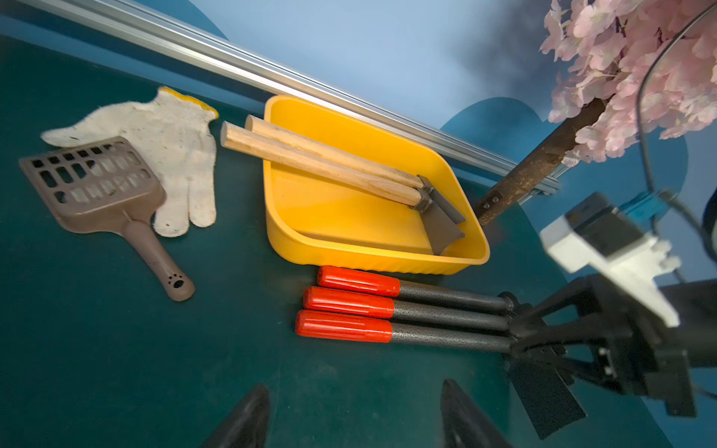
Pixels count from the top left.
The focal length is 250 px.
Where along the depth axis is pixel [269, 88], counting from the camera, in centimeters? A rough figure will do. I'd say 35 cm.
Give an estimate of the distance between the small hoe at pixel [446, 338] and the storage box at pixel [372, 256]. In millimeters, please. It comes to 146 mm.
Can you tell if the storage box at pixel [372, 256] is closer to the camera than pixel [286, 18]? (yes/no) Yes
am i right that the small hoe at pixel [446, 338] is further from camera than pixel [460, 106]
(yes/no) No
